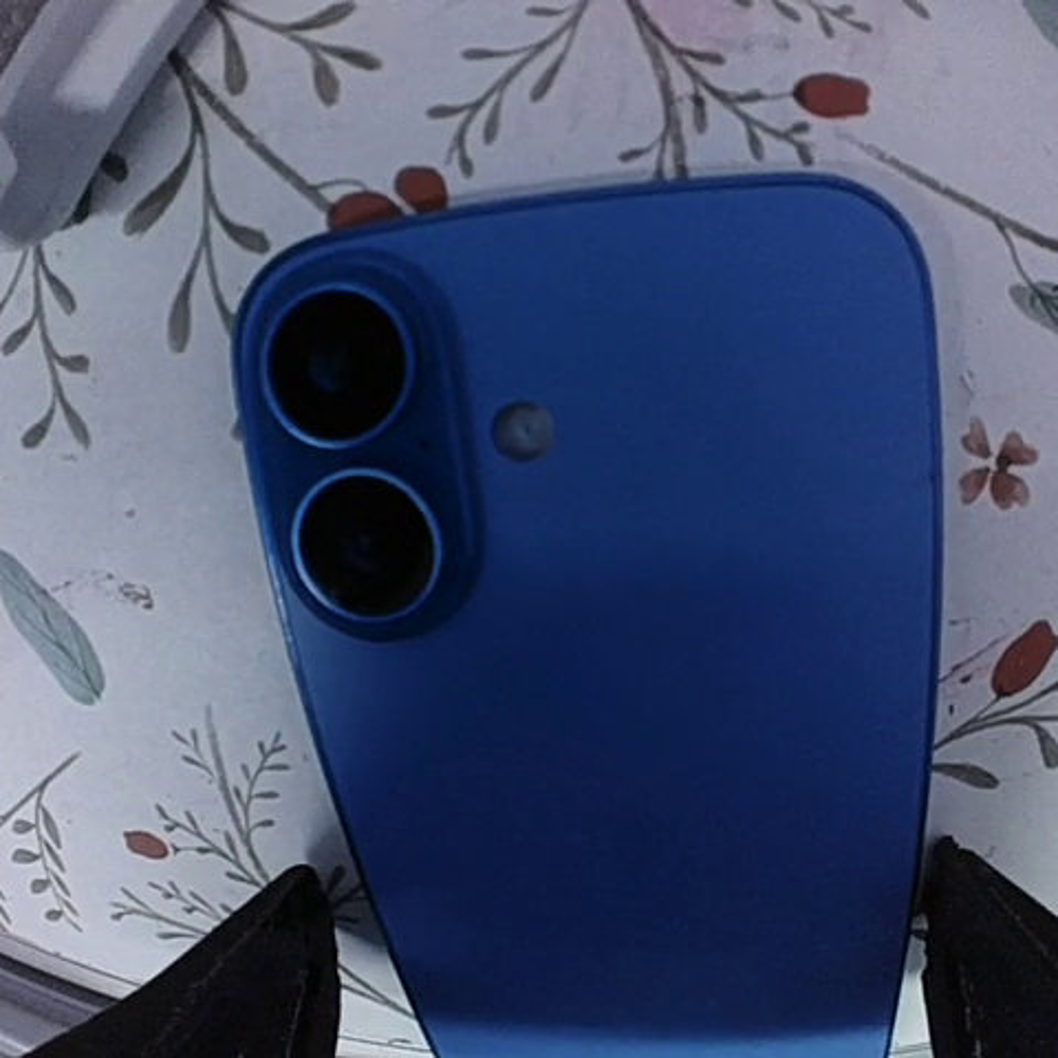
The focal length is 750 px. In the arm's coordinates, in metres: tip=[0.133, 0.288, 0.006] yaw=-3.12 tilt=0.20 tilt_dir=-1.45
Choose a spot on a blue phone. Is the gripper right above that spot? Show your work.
Blue phone: at (596, 450)
Going straight down, the gripper lands at: (630, 909)
Gap right in the picture ≈ -0.002 m
Gap up in the picture ≈ 0.062 m
Picture right, in the arm's axes = (cos(yaw), sin(yaw)) = (cos(-3.12), sin(-3.12)) = (-1.000, -0.022)
Picture up, in the arm's axes = (-sin(yaw), cos(yaw)) = (0.022, -1.000)
Move = gap right × picture right + gap up × picture up = -0.002 × (-1.000, -0.022) + 0.062 × (0.022, -1.000) = (0.003, -0.062) m
Goal = tip + move = (0.133, 0.288) + (0.003, -0.062) = (0.136, 0.226) m
Length of the move = √(0.003² + (-0.062)²) = 0.062 m
Lined up (within 0.02 m)? 0.062 ≥ 0.02, so no
